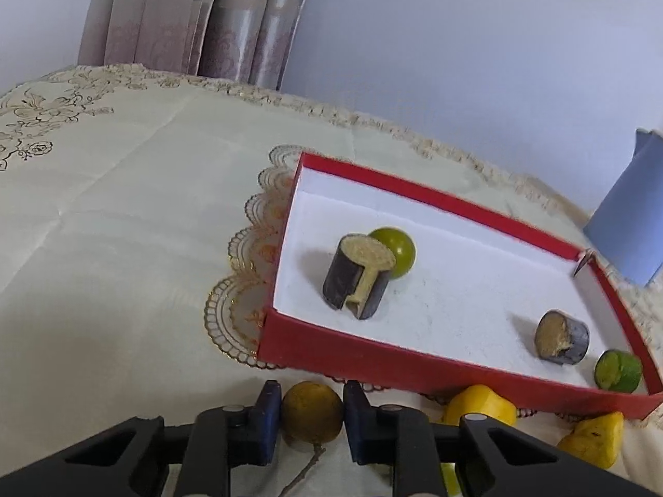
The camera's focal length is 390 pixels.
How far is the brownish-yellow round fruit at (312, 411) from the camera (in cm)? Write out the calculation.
Physical size ≈ 2.4 cm
Opposite edges: (295, 443), (327, 385)
Size in the image = √((327 − 295)² + (443 − 385)²) = 66 px
Distance from the camera = focal length × physical size / size in the image = 390 × 2.4 / 66 = 14.2 cm
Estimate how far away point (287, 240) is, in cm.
25.6
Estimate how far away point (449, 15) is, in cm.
84.8
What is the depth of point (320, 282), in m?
0.233
